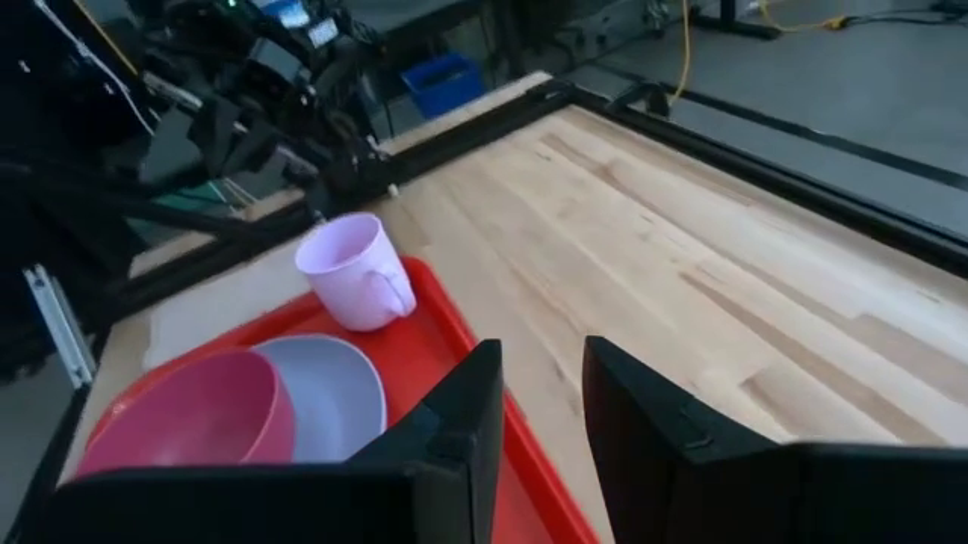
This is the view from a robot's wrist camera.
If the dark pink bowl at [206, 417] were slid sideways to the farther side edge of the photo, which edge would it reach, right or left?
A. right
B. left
A. right

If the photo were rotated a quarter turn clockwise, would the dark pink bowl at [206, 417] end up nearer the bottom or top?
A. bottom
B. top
B. top

